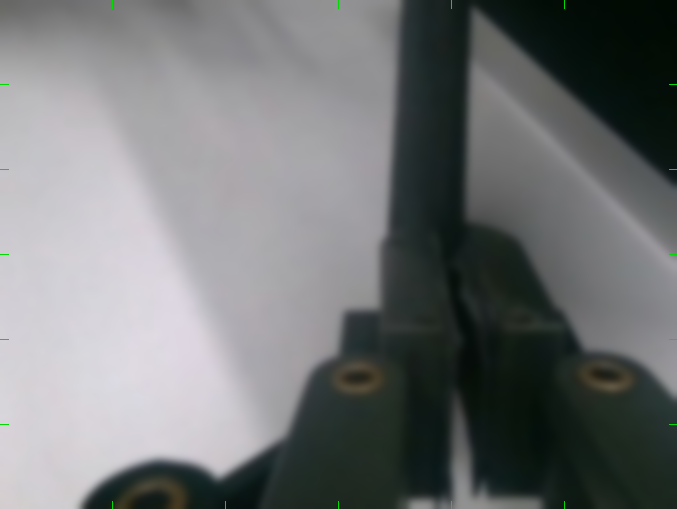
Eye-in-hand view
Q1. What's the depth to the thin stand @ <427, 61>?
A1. About 90 mm.

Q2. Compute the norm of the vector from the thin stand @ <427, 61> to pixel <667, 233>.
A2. About 100 mm.

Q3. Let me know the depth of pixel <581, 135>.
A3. About 167 mm.

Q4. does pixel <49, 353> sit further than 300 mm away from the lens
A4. No.

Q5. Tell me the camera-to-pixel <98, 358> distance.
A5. About 161 mm.

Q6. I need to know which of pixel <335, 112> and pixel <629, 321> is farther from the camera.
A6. Pixel <335, 112>.

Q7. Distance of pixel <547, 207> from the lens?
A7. About 169 mm.

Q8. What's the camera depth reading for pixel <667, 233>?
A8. About 155 mm.

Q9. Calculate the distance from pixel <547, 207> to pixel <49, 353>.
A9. About 136 mm.

